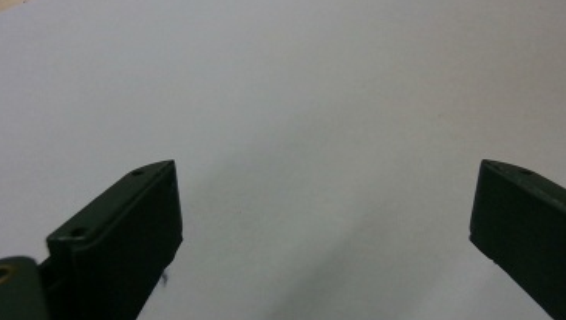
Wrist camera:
Point (214, 45) — depth, in mm? Leave out the unit.
258
So which is further, point (305, 291) or point (243, 51)?
point (243, 51)
closest to cam between point (249, 286) and point (560, 209)?
point (560, 209)
From point (141, 260), how far is point (305, 291), in mm? Leave out the unit.
94
Which is the more distant of point (141, 260) and point (296, 275)?
point (296, 275)
